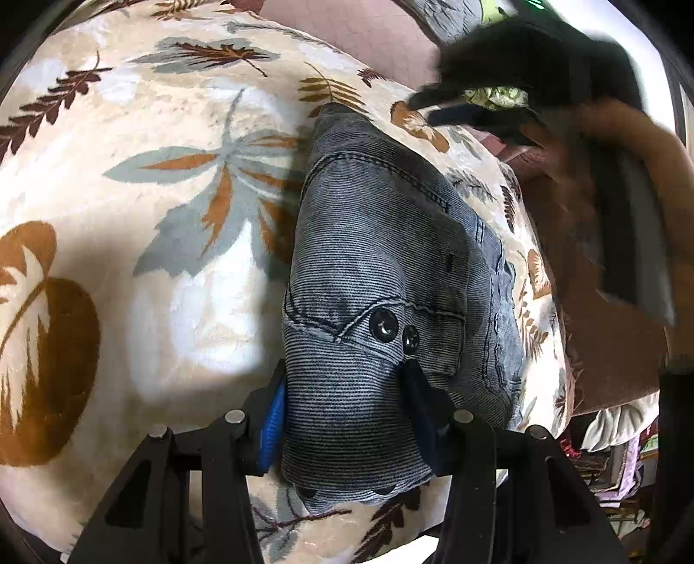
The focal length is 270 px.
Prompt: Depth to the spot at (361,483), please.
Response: 8 cm.

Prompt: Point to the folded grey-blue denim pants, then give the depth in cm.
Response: (390,282), 12 cm

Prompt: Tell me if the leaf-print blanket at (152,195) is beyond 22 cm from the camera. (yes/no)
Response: No.

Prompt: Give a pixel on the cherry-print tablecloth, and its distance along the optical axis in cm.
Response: I can't see the cherry-print tablecloth here.

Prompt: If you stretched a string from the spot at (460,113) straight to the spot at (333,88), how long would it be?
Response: 17 cm.

